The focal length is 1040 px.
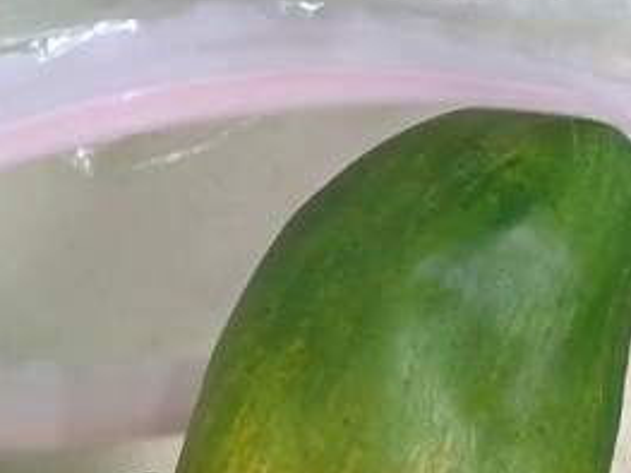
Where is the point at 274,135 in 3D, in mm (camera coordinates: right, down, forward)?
(-10, -25, 272)

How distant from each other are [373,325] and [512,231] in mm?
22

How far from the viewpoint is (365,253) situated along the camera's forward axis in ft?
0.420

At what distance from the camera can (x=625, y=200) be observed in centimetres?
14.1

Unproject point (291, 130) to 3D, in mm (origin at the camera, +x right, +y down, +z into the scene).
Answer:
(-5, -27, 274)

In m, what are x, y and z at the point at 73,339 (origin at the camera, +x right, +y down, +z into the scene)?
(-0.057, 0.025, 0.256)

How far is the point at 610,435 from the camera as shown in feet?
0.439

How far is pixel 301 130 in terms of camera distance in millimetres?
275

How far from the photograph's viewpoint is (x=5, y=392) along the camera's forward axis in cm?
25.1

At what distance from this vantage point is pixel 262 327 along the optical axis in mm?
130

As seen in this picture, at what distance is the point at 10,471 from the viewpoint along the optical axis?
9.81 inches

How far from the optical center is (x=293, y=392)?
12.2cm

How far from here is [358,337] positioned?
0.122 metres
